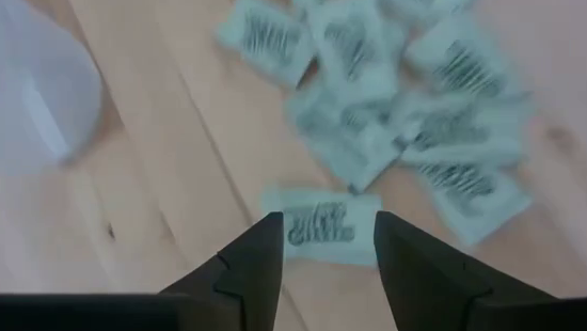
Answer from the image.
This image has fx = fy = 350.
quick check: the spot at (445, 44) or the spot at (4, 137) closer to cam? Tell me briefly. The nearer one is the spot at (445, 44).
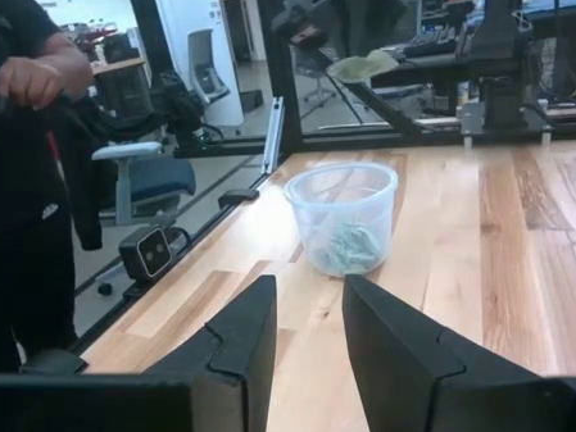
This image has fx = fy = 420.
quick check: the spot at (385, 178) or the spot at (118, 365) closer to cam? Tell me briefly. The nearer one is the spot at (118, 365).
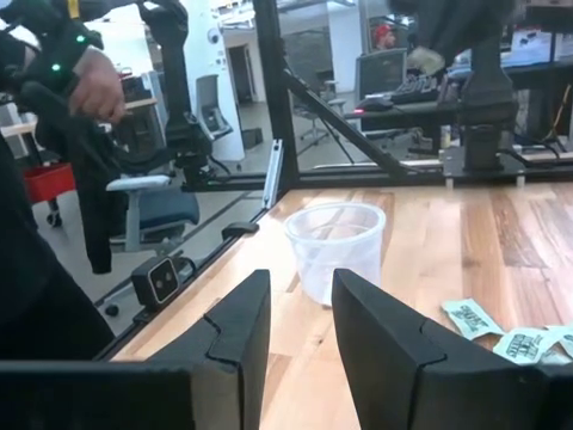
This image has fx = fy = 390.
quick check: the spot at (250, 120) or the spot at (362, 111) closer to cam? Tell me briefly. The nearer one is the spot at (362, 111).
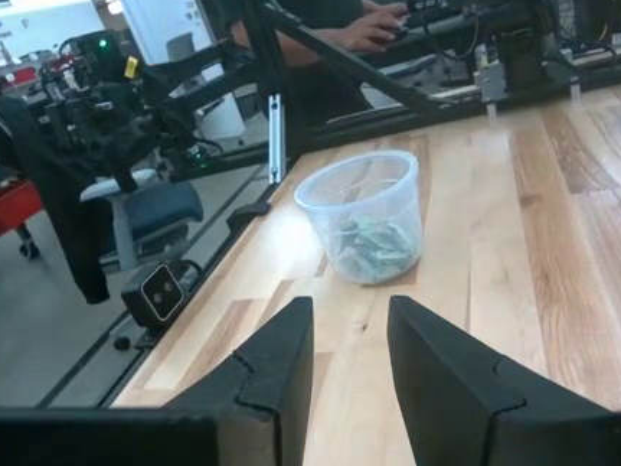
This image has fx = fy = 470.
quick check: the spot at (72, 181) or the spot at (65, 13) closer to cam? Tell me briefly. The nearer one is the spot at (72, 181).
